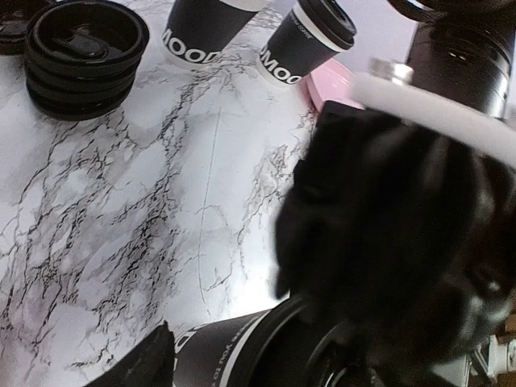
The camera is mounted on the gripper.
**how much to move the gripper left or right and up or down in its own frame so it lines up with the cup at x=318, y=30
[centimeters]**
right 5.7 cm and up 14.8 cm

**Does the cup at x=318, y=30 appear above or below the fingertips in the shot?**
above

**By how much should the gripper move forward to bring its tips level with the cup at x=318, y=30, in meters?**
0.242 m

